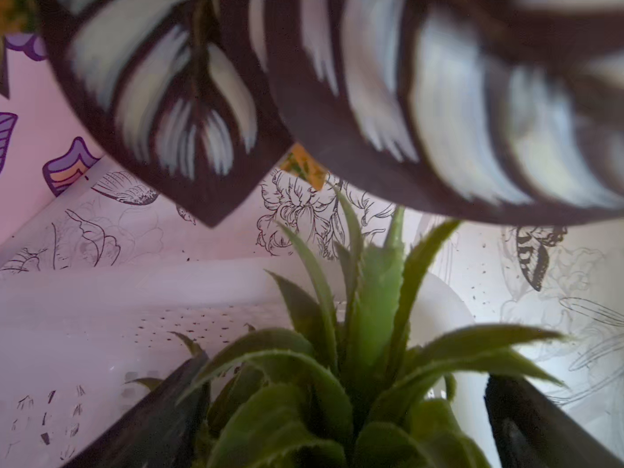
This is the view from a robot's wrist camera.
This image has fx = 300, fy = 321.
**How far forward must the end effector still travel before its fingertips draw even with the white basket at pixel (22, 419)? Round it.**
6 cm

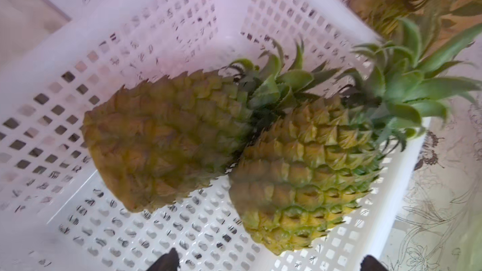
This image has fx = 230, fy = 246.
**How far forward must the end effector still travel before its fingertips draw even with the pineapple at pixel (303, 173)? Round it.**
7 cm

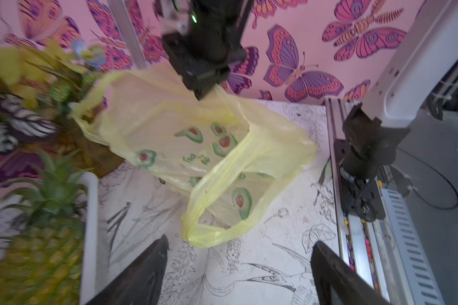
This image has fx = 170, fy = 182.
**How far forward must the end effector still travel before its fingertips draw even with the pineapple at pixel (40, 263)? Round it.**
6 cm

